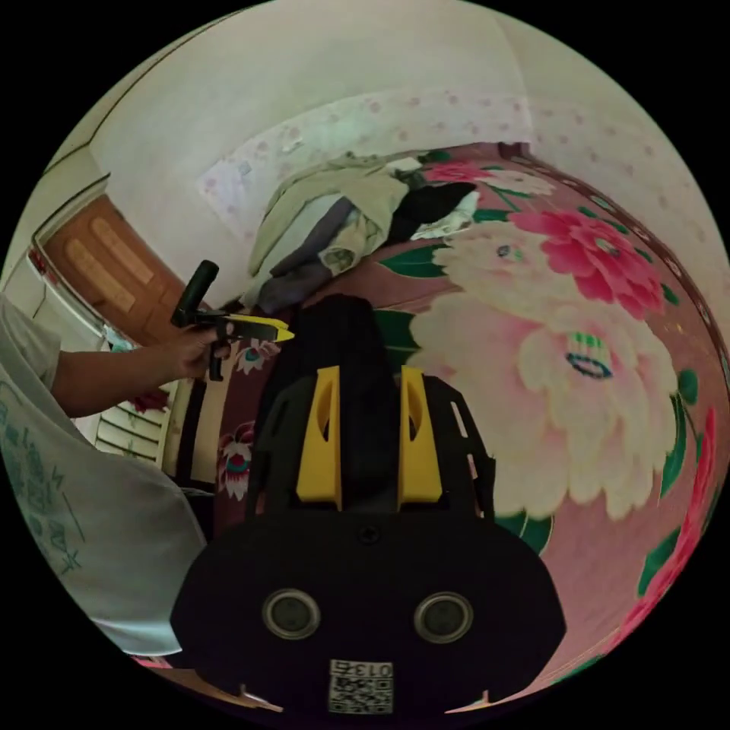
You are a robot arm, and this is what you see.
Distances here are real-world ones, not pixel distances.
The distance from the spot at (260, 277) to the spot at (239, 369) is 0.244 m.
Between the spot at (487, 376) and the spot at (420, 251), the distance is 0.364 m.
The estimated distance from the spot at (439, 331) to the spot at (543, 344) is 0.188 m.
From the lens, the spot at (260, 277) is about 0.487 m away.
Ranking the spot at (543, 344) and the spot at (420, 251) by depth, the farther comes out as the spot at (420, 251).
Looking through the camera, the spot at (439, 331) is about 0.360 m away.
From where the picture was taken, the spot at (239, 369) is about 0.468 m away.
